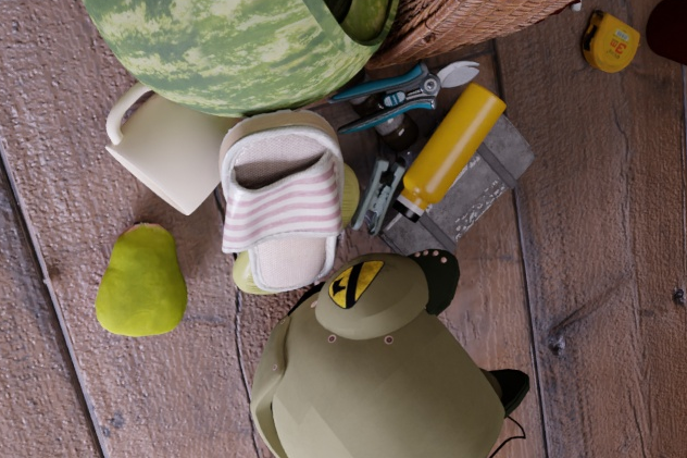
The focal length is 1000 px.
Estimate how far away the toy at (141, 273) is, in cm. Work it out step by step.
Edges: (140, 223), (140, 337)
Physical span ≈ 10.7 cm
Apparent span = 337 − 223 = 114 px
Distance = focal length × physical span / apparent span = 1000 × 10.7 / 114 = 93.9 cm
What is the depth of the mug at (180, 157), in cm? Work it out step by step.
Edges: (106, 129), (219, 169)
Physical span ≈ 10.7 cm
Apparent span = √((219 − 106)² + (169 − 129)²) = 120 px
Distance = focal length × physical span / apparent span = 1000 × 10.7 / 120 = 89.2 cm
